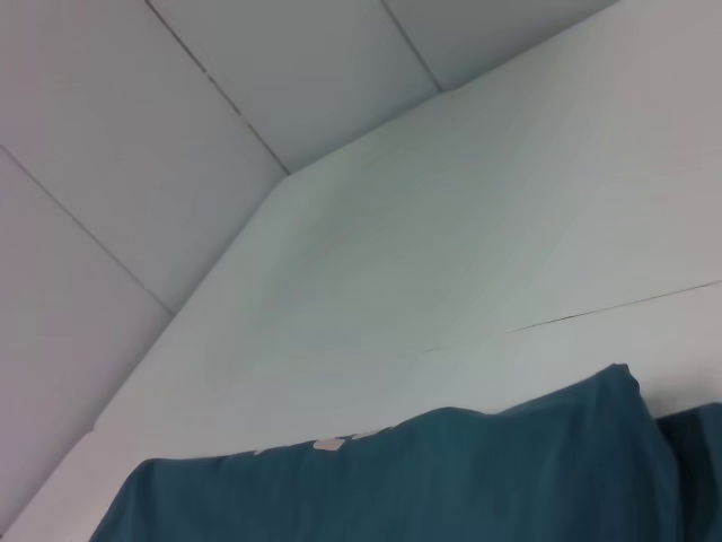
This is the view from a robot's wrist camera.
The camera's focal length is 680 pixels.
- Find the distance between the spot at x=214, y=156 and the camera. Report lengths in centimeters.
- Around 120.5 centimeters.
- does the spot at x=381, y=391 sit closer to the lens than the spot at x=604, y=341 does
Write 1 for yes and 0 for no.
- 0
- depth from camera for the spot at x=666, y=416
Report lengths in centimeters.
- About 34.1 centimeters from the camera.
- What's the range from the camera to the spot at x=475, y=410? Report lengths in centimeters.
- Estimated at 44.6 centimeters.
- what is distance between the spot at x=475, y=410 and the spot at x=517, y=239
Report lengths in centimeters.
- That's roughly 18.5 centimeters.
